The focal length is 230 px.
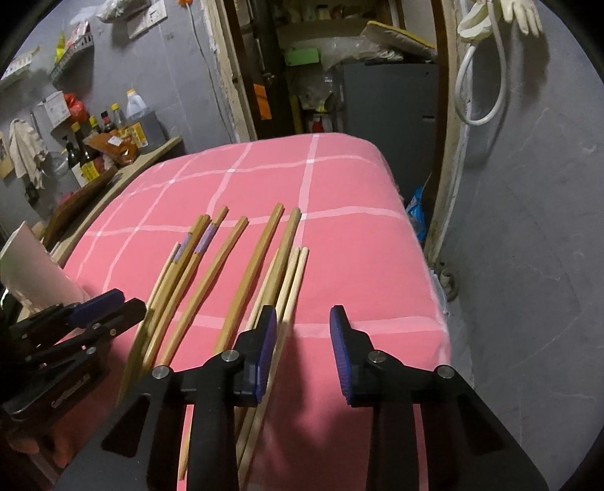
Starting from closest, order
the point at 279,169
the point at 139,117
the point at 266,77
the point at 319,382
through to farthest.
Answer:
the point at 319,382
the point at 279,169
the point at 139,117
the point at 266,77

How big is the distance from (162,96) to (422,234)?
1242 mm

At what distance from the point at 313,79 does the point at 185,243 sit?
1834 mm

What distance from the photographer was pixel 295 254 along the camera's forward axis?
177 millimetres

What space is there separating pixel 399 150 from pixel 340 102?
380 millimetres

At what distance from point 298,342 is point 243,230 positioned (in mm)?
118

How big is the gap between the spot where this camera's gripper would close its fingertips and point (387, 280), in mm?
66

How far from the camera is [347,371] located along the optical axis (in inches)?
3.01

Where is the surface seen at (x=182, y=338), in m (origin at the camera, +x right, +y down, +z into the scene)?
(-0.084, 0.063, 0.144)

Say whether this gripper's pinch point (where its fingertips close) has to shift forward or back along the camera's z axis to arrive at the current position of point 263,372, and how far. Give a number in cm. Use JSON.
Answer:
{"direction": "back", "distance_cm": 4.9}

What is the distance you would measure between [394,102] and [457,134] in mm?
390

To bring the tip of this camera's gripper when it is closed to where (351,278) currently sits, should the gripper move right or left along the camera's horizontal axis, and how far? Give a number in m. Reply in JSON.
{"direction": "right", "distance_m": 0.035}

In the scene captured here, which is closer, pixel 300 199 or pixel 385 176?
pixel 300 199

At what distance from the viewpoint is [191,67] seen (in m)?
0.491

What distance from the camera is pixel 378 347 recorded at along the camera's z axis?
12.2cm

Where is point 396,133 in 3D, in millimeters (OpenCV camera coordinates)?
(453, -554, 910)

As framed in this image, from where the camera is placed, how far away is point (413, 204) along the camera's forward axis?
3.499ft

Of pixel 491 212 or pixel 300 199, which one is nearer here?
pixel 300 199

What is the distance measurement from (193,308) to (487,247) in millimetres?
862

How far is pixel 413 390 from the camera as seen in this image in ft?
0.205

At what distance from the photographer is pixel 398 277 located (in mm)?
151

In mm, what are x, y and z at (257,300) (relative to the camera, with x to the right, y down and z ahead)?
(-29, 33, 153)

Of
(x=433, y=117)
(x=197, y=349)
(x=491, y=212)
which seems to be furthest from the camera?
(x=433, y=117)

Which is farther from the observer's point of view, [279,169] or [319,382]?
[279,169]

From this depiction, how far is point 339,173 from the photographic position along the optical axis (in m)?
0.244

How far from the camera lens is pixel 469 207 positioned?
70.7 centimetres

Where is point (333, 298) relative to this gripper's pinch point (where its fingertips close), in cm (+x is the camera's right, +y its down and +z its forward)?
(2.1, -0.6, 2.1)
